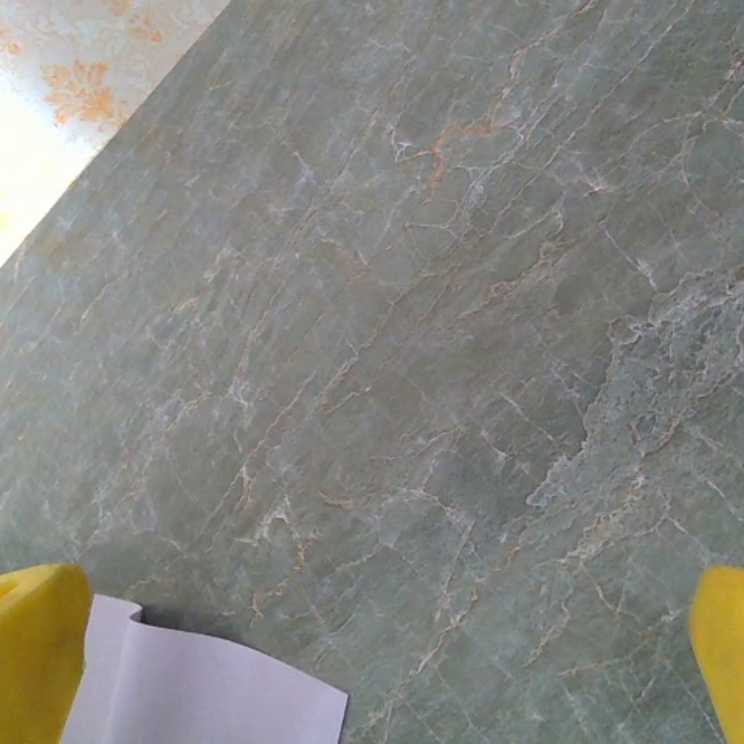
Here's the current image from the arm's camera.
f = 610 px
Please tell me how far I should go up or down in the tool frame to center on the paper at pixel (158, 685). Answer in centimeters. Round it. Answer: 18cm down
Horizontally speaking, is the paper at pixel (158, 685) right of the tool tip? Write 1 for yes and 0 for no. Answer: 0
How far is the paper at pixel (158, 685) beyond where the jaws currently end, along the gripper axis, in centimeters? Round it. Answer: 11cm
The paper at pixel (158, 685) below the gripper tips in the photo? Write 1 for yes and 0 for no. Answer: 1
